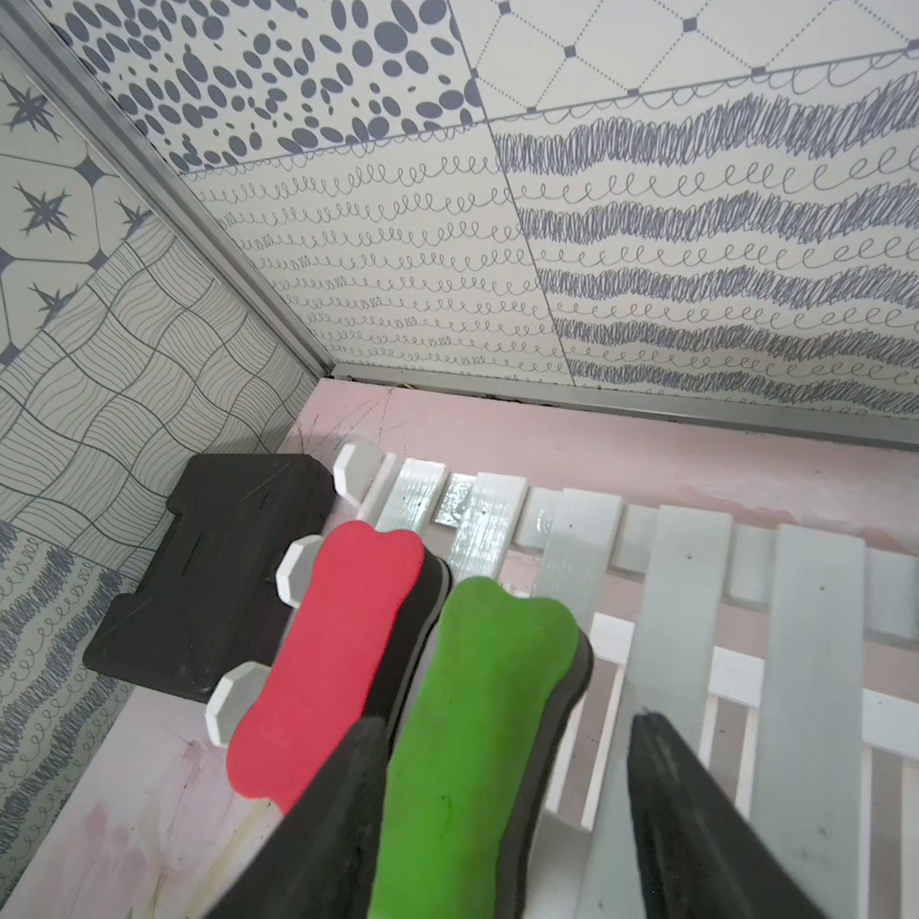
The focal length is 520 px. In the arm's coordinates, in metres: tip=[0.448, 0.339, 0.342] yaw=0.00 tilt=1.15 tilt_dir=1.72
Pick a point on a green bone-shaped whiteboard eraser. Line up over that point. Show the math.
Green bone-shaped whiteboard eraser: pixel (490, 636)
Where the gripper would land: (532, 761)
Offset right in the picture ~ -0.010 m
Offset up in the picture ~ 0.025 m
Picture right, in the arm's axes = (cos(yaw), sin(yaw)) = (cos(0.00), sin(0.00)) = (1.000, 0.000)
Picture up, in the arm's axes = (-sin(yaw), cos(yaw)) = (0.000, 1.000)
Move = offset right * picture right + offset up * picture up = -0.010 * (1.000, 0.000) + 0.025 * (0.000, 1.000) = (-0.010, 0.025) m
New position = tip + move = (0.448, 0.339) + (-0.010, 0.025) = (0.438, 0.364) m
Length of the move = sqrt((-0.010)**2 + 0.025**2) = 0.027 m
Lined up before moving (within 0.02 m)? 0.027 >= 0.02, so no
